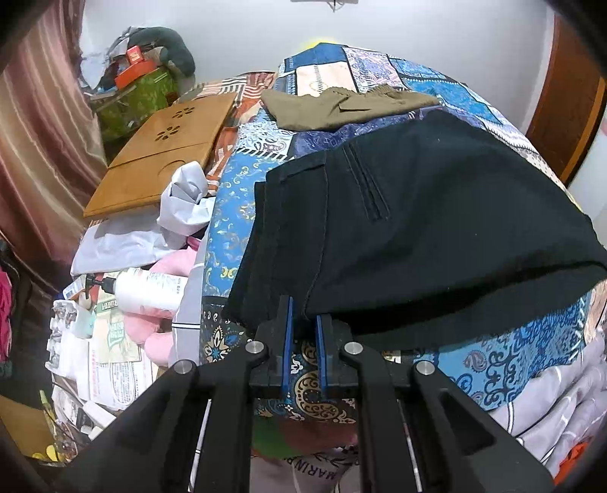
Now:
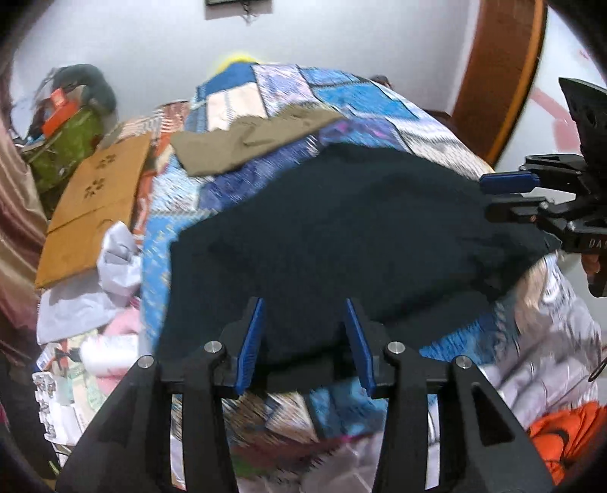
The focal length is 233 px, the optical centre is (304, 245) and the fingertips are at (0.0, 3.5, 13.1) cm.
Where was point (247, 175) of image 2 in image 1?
[344, 134]
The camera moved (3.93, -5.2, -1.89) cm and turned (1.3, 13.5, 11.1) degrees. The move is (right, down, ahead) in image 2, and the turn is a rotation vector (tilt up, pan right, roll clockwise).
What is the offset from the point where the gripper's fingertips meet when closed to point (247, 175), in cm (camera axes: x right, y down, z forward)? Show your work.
Match in image 1: (344, 134)
Lens distortion: too large to triangulate
Estimated depth ≈ 34.1 cm
Right of the camera ≈ -8.8 cm
Down from the camera ≈ -10.8 cm
From the fingertips = (right, down, depth) − fingertips = (-8.8, -10.8, 34.1) − (0.0, 3.5, 13.1) = (-8.8, -14.3, 21.0) cm
Would the fingertips close on that exact spot? no
